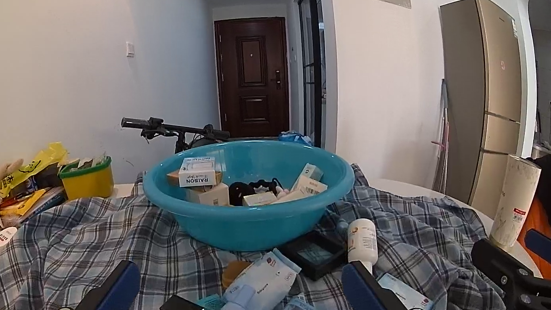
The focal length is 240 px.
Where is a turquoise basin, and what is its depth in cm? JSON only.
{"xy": [249, 229], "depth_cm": 29.0}
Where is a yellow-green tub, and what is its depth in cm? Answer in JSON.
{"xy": [89, 178], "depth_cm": 49.5}
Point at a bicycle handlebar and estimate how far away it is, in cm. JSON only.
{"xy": [170, 128], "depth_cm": 85.5}
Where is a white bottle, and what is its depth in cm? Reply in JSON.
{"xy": [362, 240], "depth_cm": 26.8}
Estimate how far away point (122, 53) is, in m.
1.096
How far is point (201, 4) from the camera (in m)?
2.643
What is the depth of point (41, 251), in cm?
30.1
